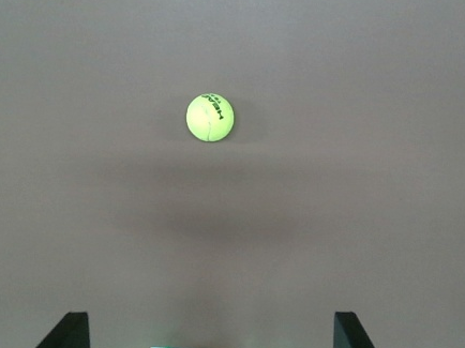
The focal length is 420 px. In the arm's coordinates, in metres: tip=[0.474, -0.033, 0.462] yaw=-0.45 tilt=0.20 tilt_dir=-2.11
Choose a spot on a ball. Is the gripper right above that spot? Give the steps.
Ball: at (210, 111)
Spot straight below the gripper: (237, 115)
Offset right in the picture: about -0.034 m
Offset up in the picture: about 0.016 m
Picture right, in the arm's axes = (cos(yaw), sin(yaw)) = (cos(-0.45), sin(-0.45)) = (0.900, -0.435)
Picture up, in the arm's axes = (-sin(yaw), cos(yaw)) = (0.435, 0.900)
Move = offset right * picture right + offset up * picture up = -0.034 * (0.900, -0.435) + 0.016 * (0.435, 0.900) = (-0.024, 0.029) m
New position = tip + move = (0.474, -0.033) + (-0.024, 0.029) = (0.450, -0.004) m
Distance to move = sqrt((-0.024)^2 + 0.029^2) = 0.038 m
Lined up (within 0.02 m)? 0.038 >= 0.02, so no
